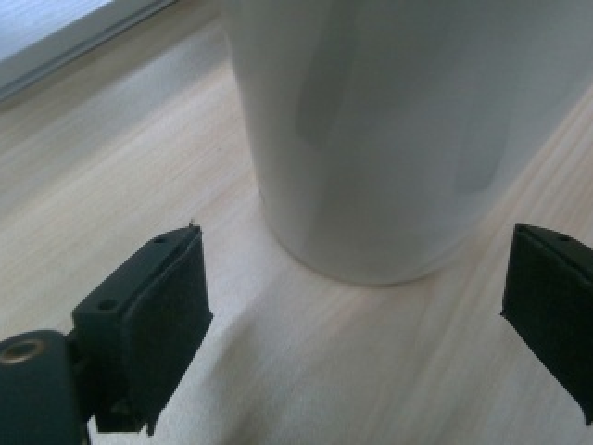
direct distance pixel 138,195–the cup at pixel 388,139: 102 millimetres.
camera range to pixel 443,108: 66 millimetres.
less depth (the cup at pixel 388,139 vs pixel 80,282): The cup at pixel 388,139.
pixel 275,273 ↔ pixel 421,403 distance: 57 millimetres.
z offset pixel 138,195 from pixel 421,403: 35 millimetres.
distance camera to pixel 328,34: 60 millimetres.
